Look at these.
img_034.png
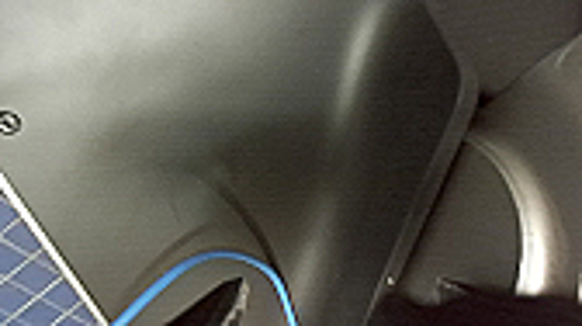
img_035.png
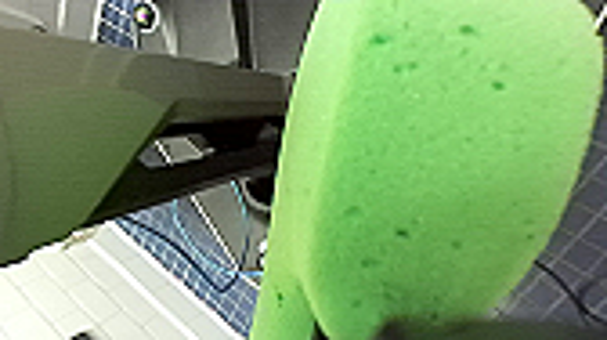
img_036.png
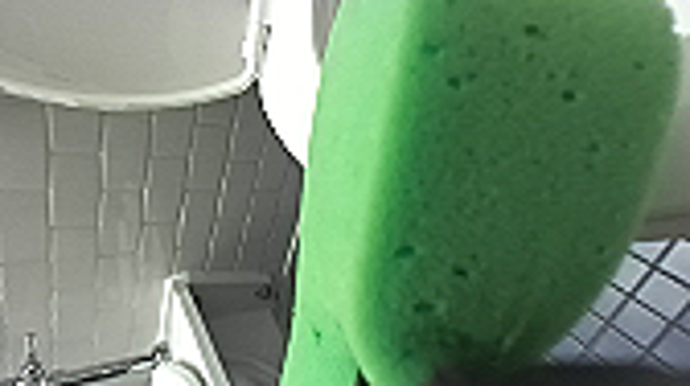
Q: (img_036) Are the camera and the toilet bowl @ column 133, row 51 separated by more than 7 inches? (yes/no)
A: yes
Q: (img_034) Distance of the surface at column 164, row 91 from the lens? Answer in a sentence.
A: Seen from the camera, the surface at column 164, row 91 lies at a depth of 5.3 inches.
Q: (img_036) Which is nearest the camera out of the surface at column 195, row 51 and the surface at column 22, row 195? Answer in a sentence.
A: When the surface at column 195, row 51 and the surface at column 22, row 195 are compared by distance to the camera, the closer is the surface at column 195, row 51.
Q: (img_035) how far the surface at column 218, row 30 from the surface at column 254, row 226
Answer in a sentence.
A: A straight line from the surface at column 218, row 30 to the surface at column 254, row 226 would be 12.1 inches long.
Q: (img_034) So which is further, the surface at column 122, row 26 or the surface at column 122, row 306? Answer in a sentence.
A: Of the pair the surface at column 122, row 26 and the surface at column 122, row 306, the one farther out is the surface at column 122, row 306.
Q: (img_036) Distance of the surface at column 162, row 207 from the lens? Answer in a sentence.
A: The surface at column 162, row 207 has a depth from the camera of 29.9 inches.
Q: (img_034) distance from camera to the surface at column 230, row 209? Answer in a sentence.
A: The surface at column 230, row 209 has a depth from the camera of 6.2 inches.
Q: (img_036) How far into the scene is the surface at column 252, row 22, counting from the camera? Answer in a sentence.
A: The range from the camera to the surface at column 252, row 22 is 16.3 inches.
